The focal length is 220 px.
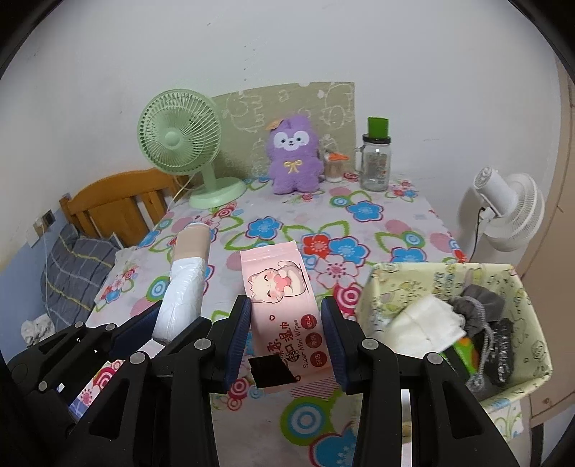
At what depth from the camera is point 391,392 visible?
51 millimetres

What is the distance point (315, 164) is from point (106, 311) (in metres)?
0.573

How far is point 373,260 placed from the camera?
1.104 ft

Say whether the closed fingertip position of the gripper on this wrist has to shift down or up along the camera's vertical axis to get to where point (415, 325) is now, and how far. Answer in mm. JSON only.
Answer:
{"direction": "down", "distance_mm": 37}

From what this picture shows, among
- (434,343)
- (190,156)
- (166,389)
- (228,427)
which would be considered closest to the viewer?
(166,389)

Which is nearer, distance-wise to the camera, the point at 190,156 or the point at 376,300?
the point at 376,300

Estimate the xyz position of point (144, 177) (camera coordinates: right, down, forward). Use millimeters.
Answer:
(-516, -251, 663)

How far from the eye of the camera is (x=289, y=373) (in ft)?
0.335

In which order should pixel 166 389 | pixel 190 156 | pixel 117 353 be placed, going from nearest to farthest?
pixel 166 389
pixel 117 353
pixel 190 156

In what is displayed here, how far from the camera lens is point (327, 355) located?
0.105 metres

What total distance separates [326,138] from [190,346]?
0.640m

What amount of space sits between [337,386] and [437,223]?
15.34 inches

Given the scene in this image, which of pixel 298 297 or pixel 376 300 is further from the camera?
pixel 376 300

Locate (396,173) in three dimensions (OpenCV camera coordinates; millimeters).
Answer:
(348, -229, 609)

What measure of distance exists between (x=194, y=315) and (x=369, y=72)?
67.2cm

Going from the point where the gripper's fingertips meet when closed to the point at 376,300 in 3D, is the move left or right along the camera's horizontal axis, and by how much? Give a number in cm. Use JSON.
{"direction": "right", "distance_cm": 7.3}

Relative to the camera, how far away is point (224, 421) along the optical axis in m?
0.175

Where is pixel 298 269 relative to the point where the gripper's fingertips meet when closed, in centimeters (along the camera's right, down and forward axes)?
(0.6, -2.2, 0.6)

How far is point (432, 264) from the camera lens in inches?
7.25

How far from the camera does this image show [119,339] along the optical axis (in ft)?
0.294

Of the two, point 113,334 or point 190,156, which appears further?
point 190,156

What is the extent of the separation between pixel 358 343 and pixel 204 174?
59.4cm

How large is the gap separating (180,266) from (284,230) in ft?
0.993

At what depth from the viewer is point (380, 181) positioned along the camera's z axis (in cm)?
49.4

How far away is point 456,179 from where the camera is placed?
1.904 ft

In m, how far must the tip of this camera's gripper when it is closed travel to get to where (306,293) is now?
0.015

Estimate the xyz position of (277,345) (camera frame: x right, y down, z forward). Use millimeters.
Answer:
(-4, 53, 109)
